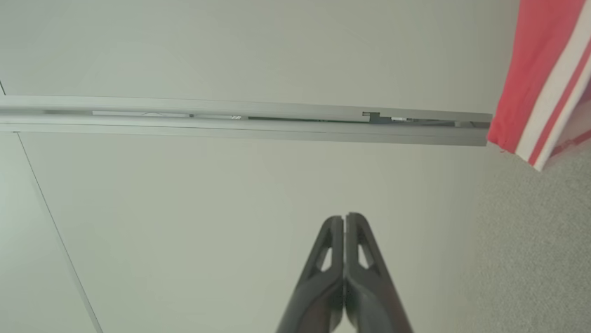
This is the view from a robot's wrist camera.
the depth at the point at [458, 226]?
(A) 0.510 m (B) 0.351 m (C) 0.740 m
(C)

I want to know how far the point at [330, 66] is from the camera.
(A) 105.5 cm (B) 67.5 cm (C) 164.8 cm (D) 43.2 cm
(B)

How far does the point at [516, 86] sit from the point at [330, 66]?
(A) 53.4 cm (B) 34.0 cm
(A)

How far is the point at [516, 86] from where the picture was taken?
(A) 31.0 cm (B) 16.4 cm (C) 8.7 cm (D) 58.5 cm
(B)

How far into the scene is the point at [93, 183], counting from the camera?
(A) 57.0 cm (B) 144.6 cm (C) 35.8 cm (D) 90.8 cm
(D)

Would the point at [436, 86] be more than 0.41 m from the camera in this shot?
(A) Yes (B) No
(A)

